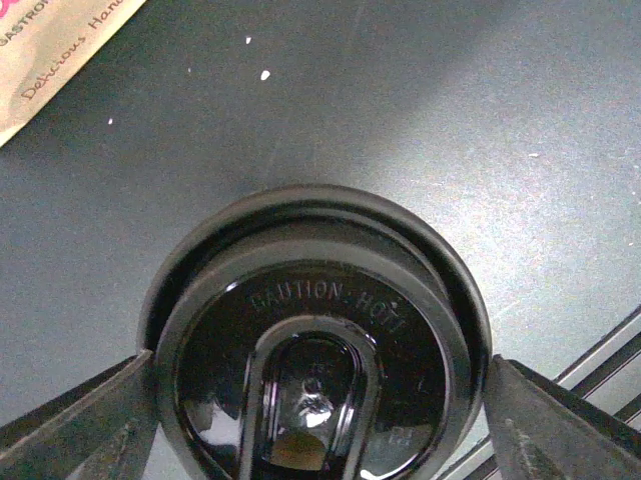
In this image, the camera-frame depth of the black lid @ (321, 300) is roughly 8 cm.
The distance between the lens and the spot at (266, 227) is 9 cm.
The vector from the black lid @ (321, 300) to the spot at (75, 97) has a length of 18 cm.
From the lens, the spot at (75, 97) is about 19 cm away.
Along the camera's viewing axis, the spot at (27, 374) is 22 cm out.
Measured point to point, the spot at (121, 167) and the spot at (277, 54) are 10 cm apart.
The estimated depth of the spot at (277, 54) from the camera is 19 cm.
